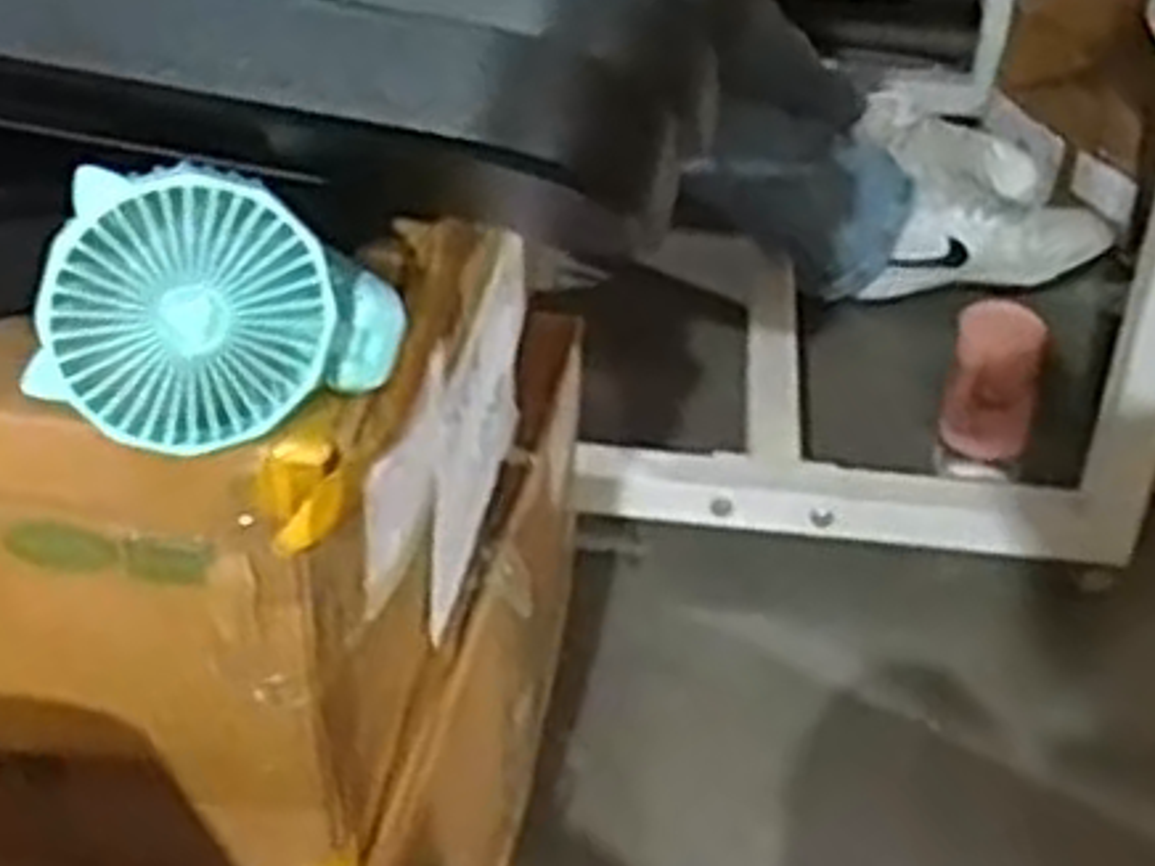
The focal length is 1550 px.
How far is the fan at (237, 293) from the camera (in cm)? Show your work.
Edge pixels: (32, 313), (406, 313)
True span ≈ 13.8 cm
Span in the image = 406 − 32 = 374 px
Depth = focal length × true span / span in the image = 1550 × 13.8 / 374 = 57.2 cm
